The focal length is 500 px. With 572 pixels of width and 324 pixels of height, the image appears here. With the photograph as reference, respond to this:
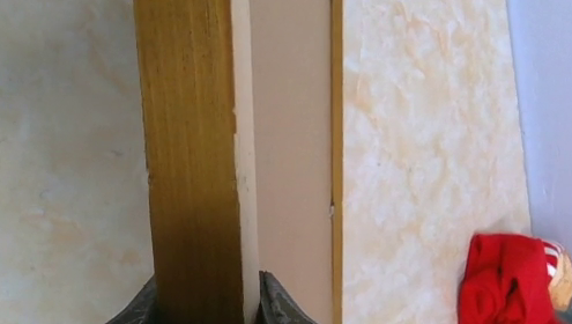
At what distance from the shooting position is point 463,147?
1.857 ft

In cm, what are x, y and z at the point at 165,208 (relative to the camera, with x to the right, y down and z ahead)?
(-2.5, 1.0, 10.2)

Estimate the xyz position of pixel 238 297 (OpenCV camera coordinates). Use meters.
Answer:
(-0.010, 0.028, 0.102)

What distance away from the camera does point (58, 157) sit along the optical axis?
11.60 inches

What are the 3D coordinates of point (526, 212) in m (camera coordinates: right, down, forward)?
(0.305, 0.066, 0.670)

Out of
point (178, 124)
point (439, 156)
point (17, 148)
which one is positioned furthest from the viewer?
point (439, 156)

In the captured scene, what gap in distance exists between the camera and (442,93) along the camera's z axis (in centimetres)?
53.3

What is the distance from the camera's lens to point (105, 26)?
0.309 meters

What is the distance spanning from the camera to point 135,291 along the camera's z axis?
333 millimetres

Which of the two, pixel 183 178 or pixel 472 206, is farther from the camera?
pixel 472 206

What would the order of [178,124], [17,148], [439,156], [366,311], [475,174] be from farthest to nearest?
[475,174] > [439,156] > [366,311] > [17,148] > [178,124]

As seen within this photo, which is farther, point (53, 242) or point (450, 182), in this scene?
point (450, 182)

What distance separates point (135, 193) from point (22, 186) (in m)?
0.073

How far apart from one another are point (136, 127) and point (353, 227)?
0.749 feet

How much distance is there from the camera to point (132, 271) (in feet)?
1.085

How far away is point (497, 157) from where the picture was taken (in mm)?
613

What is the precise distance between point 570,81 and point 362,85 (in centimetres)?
29.2

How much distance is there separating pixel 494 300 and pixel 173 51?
0.558 metres

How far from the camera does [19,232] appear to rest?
0.282 m

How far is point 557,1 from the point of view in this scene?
1.908 ft

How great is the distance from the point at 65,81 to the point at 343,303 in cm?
31.4

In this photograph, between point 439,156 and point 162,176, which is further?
point 439,156

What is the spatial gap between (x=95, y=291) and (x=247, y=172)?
25.7cm
